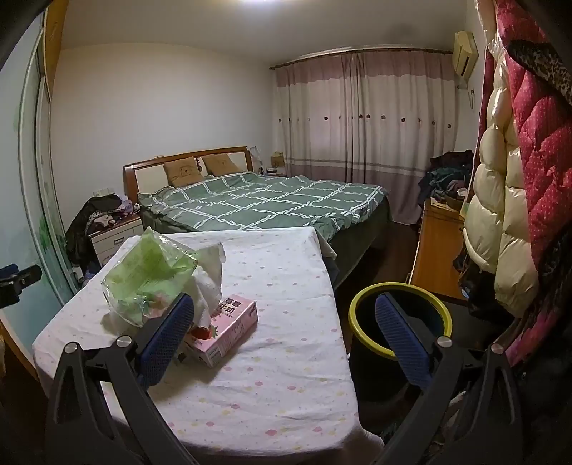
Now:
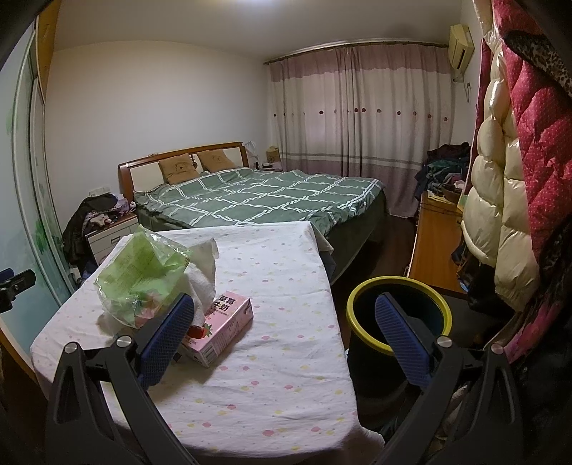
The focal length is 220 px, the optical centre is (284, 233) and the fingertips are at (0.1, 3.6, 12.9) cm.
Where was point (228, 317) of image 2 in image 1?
[234, 320]
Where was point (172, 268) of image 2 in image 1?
[180, 270]
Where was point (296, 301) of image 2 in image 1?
[299, 305]
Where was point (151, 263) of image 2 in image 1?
[158, 265]
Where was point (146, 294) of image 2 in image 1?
[154, 295]
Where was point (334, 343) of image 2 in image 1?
[337, 346]
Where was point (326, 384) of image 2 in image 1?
[328, 385]
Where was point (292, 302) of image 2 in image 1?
[296, 306]
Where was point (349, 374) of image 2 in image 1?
[350, 376]
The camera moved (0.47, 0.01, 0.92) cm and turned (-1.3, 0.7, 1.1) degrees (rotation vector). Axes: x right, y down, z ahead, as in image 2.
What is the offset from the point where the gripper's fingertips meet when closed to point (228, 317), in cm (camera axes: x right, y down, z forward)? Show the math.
In image 1: (234, 320)
Lens distortion: small
Corrected for the turn = (234, 320) rotated by (1.3, -0.7, -1.1) degrees = (233, 315)
Disparity in x = 233 − 228 = 5 px, too small to triangulate
Depth by eye ≈ 28.8 cm
Right of the camera ≈ -7.8 cm
Down from the camera ≈ 11.8 cm
Offset = (right, down, depth) − fingertips = (-7.8, 11.8, 28.8) − (0.1, 3.6, 12.9) = (-7.9, 8.2, 15.9) cm
Would closing now pinch that exact spot? no
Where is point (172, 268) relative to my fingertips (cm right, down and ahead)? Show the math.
In image 1: (180, 270)
Lens distortion: too large to triangulate
Depth by eye ≈ 26.1 cm
Right of the camera ≈ -14.7 cm
Down from the camera ≈ 4.6 cm
Offset = (right, down, depth) − fingertips = (-14.7, 4.6, 26.1) − (0.1, 3.6, 12.9) = (-14.8, 1.0, 13.2) cm
Would closing now pinch that exact spot? no
